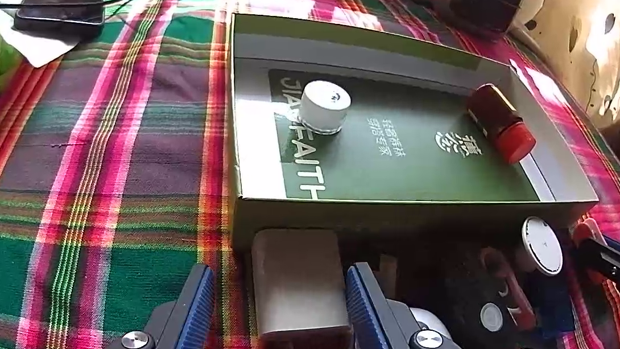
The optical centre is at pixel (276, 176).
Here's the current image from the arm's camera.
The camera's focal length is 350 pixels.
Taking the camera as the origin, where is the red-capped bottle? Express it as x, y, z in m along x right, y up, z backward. (0.159, 0.043, -0.209)
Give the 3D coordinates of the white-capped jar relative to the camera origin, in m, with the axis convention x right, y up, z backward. (0.025, 0.040, -0.184)
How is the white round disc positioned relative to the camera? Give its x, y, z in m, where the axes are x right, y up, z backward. (0.133, -0.032, -0.137)
